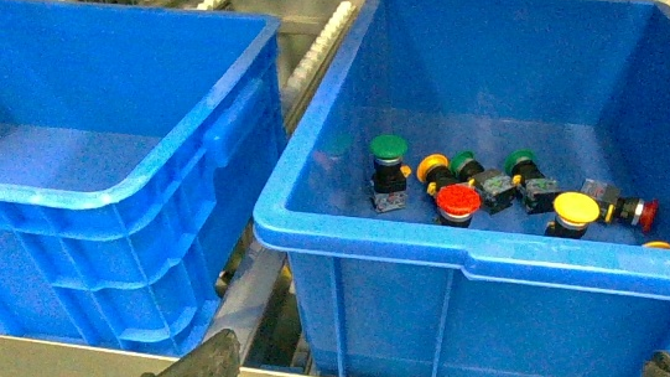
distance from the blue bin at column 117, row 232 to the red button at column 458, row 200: 31.1cm
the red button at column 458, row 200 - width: 4.4cm
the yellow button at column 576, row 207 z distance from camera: 48.3cm
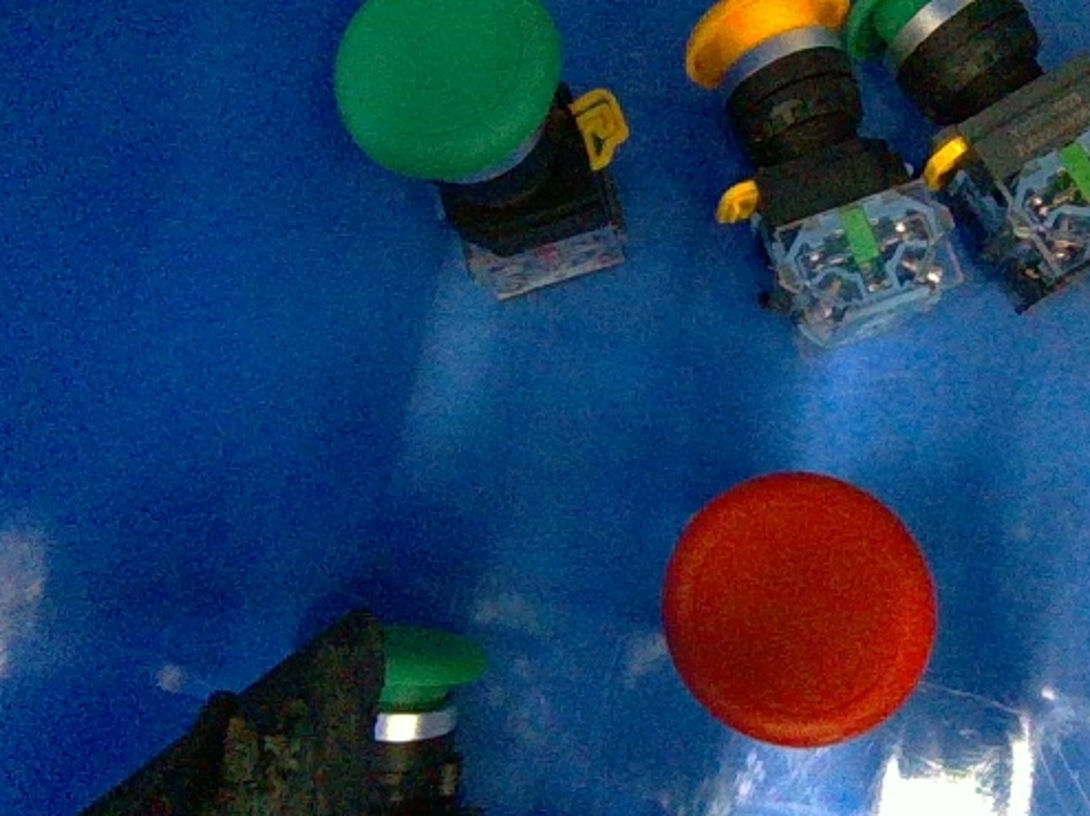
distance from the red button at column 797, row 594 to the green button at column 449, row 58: 10.1cm
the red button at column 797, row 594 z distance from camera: 12.2cm
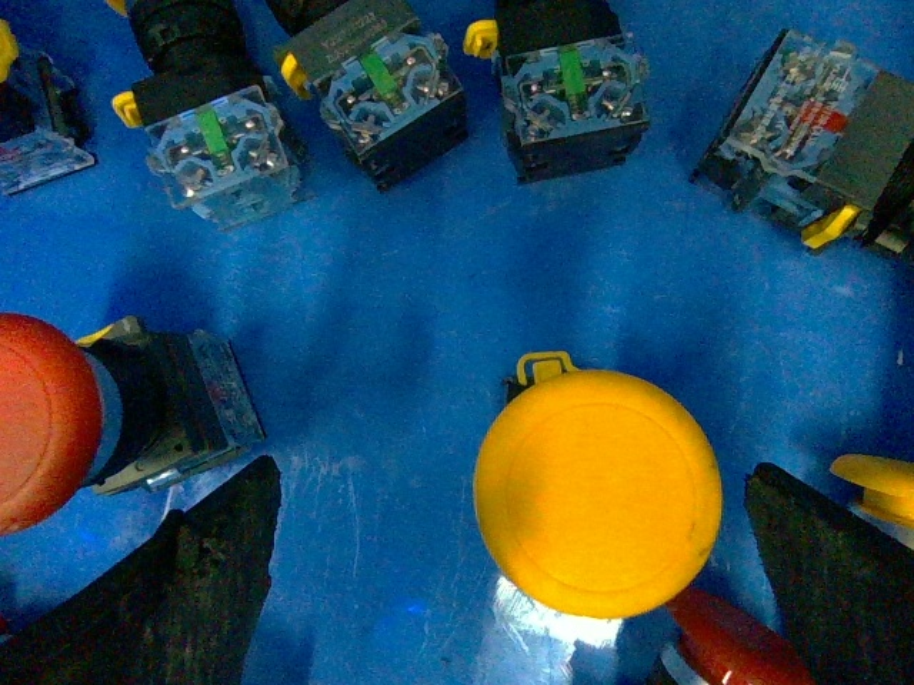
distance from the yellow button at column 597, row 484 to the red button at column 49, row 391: 9.0cm
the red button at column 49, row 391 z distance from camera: 9.4cm
